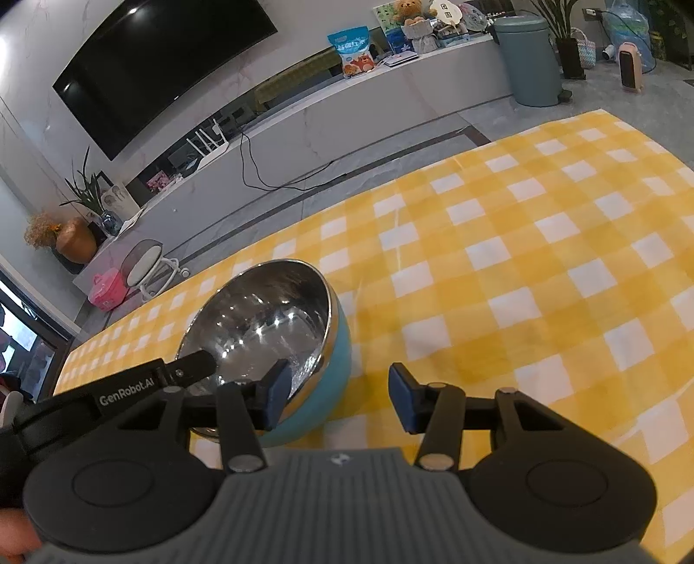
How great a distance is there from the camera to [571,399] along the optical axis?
0.466 feet

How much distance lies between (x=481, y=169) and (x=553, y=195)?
0.088m

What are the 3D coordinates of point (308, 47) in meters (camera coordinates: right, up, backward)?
(-0.168, 1.203, -1.260)

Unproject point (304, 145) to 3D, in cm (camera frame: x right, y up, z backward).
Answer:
(-17.9, 68.9, -140.8)

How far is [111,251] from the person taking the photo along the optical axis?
1.749 metres

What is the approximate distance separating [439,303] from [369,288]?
6.3cm

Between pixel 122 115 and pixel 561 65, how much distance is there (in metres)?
2.353

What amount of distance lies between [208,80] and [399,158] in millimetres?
1087

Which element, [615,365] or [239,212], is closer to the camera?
[615,365]

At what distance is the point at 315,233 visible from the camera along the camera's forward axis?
0.359 metres

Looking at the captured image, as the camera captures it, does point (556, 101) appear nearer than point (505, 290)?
No

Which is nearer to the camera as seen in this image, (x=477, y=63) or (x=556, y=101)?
(x=556, y=101)

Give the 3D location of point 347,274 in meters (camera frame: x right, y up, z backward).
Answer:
(0.004, 0.016, -0.291)

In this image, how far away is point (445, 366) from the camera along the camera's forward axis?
0.640ft

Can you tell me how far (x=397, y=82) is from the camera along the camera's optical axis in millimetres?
1200

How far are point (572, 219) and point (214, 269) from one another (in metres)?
0.426

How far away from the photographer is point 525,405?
0.076m

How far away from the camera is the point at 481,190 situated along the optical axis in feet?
0.916

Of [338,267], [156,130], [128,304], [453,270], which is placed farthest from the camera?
[128,304]

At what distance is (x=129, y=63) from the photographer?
1.079 metres

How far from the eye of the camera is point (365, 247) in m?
0.303

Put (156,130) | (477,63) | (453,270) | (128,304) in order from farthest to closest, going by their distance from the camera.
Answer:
(128,304) → (156,130) → (477,63) → (453,270)

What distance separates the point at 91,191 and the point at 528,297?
235.1 centimetres
